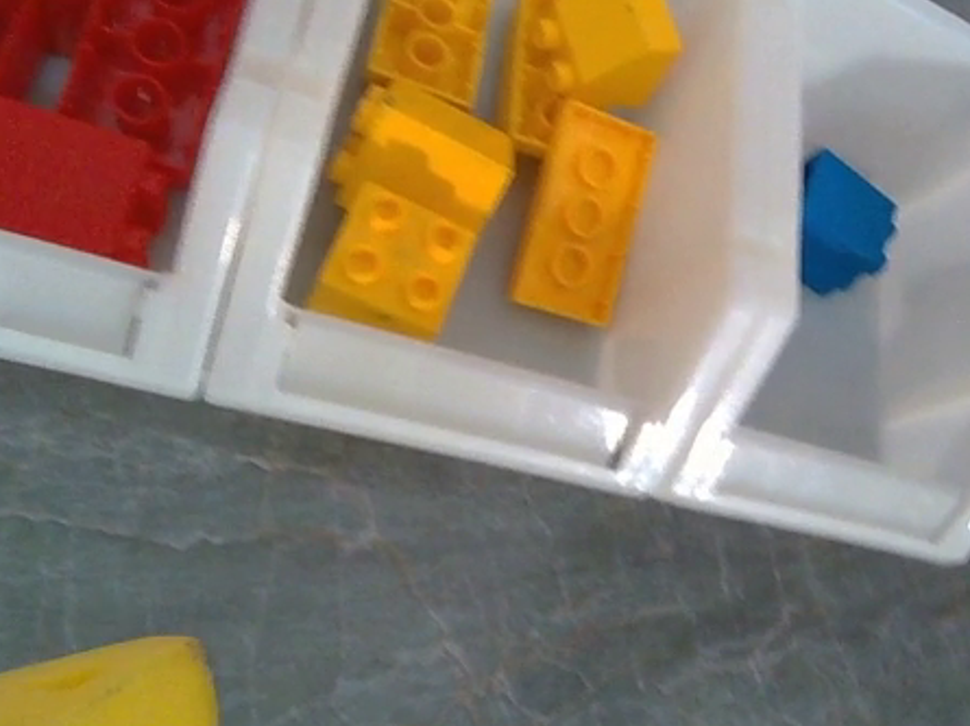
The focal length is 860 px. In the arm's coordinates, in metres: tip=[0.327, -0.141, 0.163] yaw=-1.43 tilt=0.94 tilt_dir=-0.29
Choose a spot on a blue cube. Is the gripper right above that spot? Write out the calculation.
Blue cube: pixel (851, 216)
Where the gripper would land: (338, 686)
Error right in the image ≈ 0.155 m
Error up in the image ≈ 0.158 m
Image right, in the arm's axes = (cos(yaw), sin(yaw)) = (cos(-1.43), sin(-1.43)) = (0.140, -0.990)
Image up, in the arm's axes = (-sin(yaw), cos(yaw)) = (0.990, 0.140)
Move = error right × image right + error up × image up = 0.155 × (0.140, -0.990) + 0.158 × (0.990, 0.140) = (0.178, -0.131) m
Goal = tip + move = (0.327, -0.141) + (0.178, -0.131) = (0.505, -0.272) m
Length of the move = √(0.178² + (-0.131)²) = 0.221 m
Lined up (within 0.02 m)? 0.221 ≥ 0.02, so no
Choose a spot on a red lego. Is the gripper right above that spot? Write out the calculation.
Red lego: pixel (22, 171)
Where the gripper would land: (338, 686)
Error right in the image ≈ -0.088 m
Error up in the image ≈ 0.107 m
Image right, in the arm's axes = (cos(yaw), sin(yaw)) = (cos(-1.43), sin(-1.43)) = (0.140, -0.990)
Image up, in the arm's axes = (-sin(yaw), cos(yaw)) = (0.990, 0.140)
Move = error right × image right + error up × image up = -0.088 × (0.140, -0.990) + 0.107 × (0.990, 0.140) = (0.094, 0.102) m
Goal = tip + move = (0.327, -0.141) + (0.094, 0.102) = (0.421, -0.039) m
Length of the move = √(0.094² + 0.102²) = 0.139 m
Lined up (within 0.02 m)? 0.139 ≥ 0.02, so no
